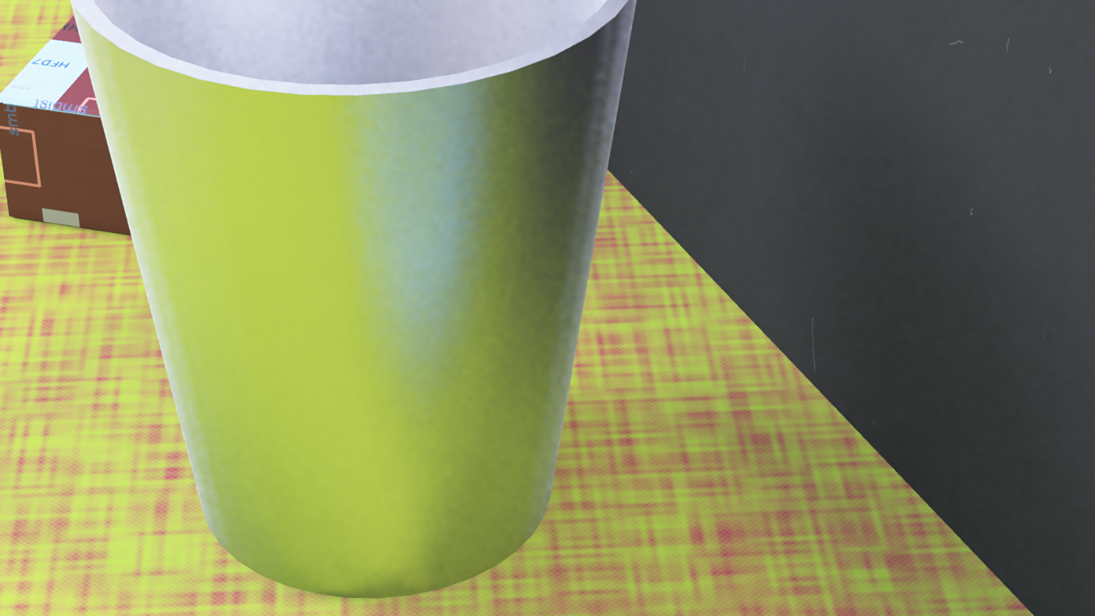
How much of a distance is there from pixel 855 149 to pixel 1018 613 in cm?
8.4

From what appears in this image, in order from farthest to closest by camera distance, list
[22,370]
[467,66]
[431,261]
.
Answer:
1. [22,370]
2. [467,66]
3. [431,261]

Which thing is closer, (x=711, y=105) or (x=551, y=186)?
(x=551, y=186)

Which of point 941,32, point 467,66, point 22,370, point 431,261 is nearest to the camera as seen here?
point 431,261

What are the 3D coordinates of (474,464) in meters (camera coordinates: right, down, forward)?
(-0.012, 0.025, 0.406)

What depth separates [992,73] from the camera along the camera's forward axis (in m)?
0.389

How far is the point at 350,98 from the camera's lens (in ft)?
1.152

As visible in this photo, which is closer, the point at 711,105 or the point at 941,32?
the point at 941,32

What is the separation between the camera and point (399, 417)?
393 mm

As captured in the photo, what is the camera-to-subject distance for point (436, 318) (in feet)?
1.250

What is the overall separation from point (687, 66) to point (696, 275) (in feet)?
0.141

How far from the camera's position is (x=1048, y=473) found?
1.318ft

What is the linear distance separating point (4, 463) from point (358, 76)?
0.094 metres

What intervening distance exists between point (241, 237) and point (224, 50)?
65 mm

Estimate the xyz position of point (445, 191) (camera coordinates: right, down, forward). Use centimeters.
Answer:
(-1.5, -1.7, 36.6)

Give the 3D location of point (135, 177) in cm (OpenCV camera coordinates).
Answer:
(-6.3, -2.0, 38.1)

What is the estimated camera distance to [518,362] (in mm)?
397

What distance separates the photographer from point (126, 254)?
50.7 cm

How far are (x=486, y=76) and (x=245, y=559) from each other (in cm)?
11.1

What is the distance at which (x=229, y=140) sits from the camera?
36.0 cm

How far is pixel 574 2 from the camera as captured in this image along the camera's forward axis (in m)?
0.412

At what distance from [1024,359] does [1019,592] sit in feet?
0.142
